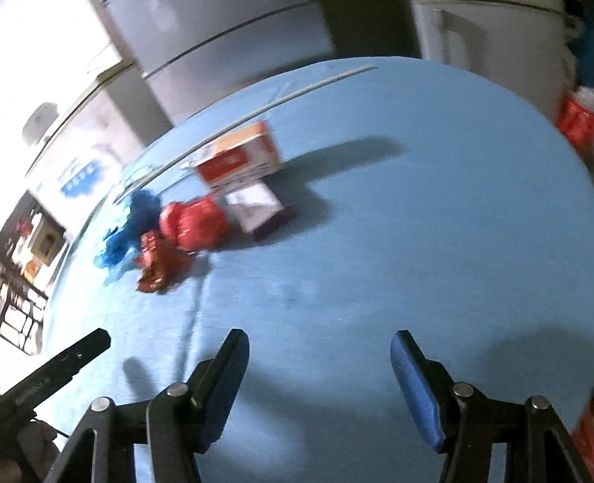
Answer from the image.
What's the distance to the spot at pixel <475, 296> from the camera position? Round it.
15 cm

When you look at this picture and think about how far things are from the camera, which would you say is nearer, the spot at pixel <401, 345> or the spot at pixel <340, 165>?
The spot at pixel <401, 345>

What is the depth value of the spot at pixel <472, 216>? Round it.
19 cm

The spot at pixel <268, 213> farther than the spot at pixel <223, 330> by? Round it.
4 cm

The spot at pixel <509, 283> is how far from the camera? Round it.
14 cm

Give an estimate of the distance between the spot at pixel <472, 216> and the spot at pixel <268, 213>. Round it.
17 cm

Measure how far the spot at pixel <401, 345> and the spot at pixel <475, 296> are from each other. Round it.
9 cm

